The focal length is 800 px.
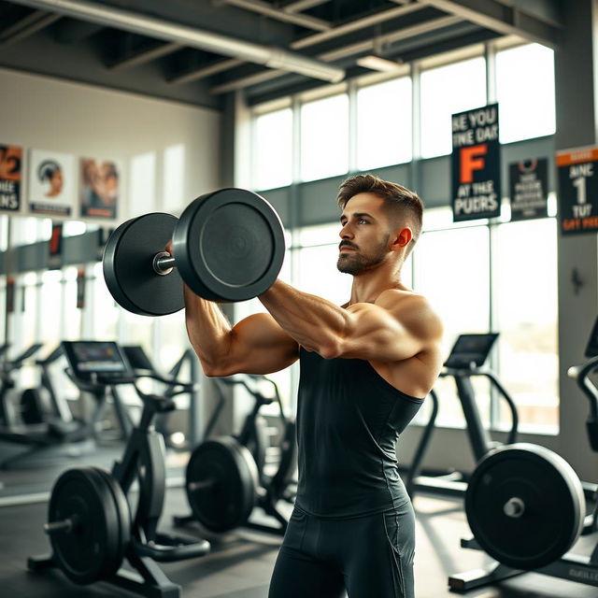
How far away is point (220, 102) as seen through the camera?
32.3 feet

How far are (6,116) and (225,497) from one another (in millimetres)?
4428

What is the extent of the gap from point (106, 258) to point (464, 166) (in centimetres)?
460

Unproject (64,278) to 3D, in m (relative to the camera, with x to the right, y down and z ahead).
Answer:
(-2.29, -0.20, 7.88)

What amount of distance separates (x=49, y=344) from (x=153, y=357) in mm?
1134

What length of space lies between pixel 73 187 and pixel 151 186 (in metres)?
1.07

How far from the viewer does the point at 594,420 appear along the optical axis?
4523 mm

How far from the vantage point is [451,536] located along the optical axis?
17.7 feet

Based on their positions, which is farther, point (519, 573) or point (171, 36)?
point (171, 36)

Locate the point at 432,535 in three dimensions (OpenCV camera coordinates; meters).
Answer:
(0.90, 1.60, 5.43)

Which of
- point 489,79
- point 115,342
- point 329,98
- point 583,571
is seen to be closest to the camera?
point 583,571

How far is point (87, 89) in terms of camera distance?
836 cm

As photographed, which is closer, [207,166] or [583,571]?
[583,571]

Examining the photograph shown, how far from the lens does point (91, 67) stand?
8.47m

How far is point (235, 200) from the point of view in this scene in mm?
1484

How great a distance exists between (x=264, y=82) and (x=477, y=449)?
561 centimetres

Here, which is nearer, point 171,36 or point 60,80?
point 171,36

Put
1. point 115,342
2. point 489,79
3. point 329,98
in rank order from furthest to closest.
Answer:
1. point 329,98
2. point 489,79
3. point 115,342

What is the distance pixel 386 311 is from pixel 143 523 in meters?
3.06

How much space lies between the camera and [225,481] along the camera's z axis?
524 centimetres

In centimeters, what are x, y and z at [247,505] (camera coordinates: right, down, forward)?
(-33, 131, 510)

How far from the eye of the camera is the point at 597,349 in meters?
5.13

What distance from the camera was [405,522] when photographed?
1.77 meters
